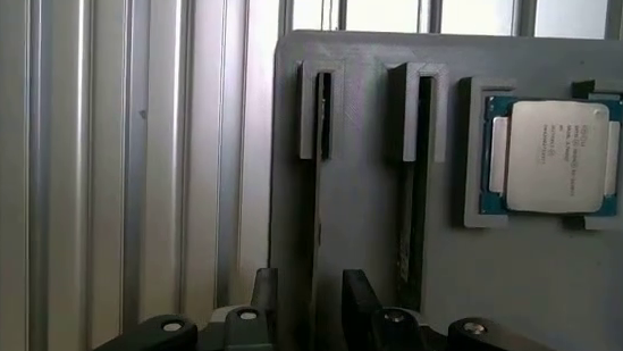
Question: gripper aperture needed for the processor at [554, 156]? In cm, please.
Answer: ~5.1 cm

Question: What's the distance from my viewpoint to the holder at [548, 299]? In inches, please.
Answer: ~7.3 in

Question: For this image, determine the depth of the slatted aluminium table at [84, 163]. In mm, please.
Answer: ~188 mm

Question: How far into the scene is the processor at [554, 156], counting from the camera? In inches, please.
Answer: ~6.6 in

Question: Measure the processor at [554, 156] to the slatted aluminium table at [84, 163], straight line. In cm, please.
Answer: ~18.7 cm

